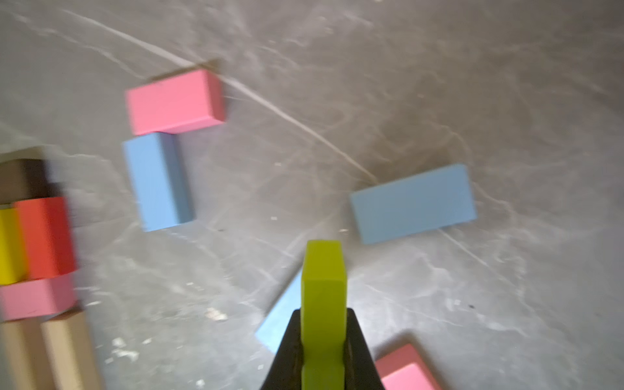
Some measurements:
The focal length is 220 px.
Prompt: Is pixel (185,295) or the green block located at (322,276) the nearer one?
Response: the green block located at (322,276)

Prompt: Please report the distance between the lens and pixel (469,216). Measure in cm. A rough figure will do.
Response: approximately 12 cm

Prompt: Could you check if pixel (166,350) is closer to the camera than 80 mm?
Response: no

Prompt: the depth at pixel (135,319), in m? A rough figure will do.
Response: approximately 0.18 m

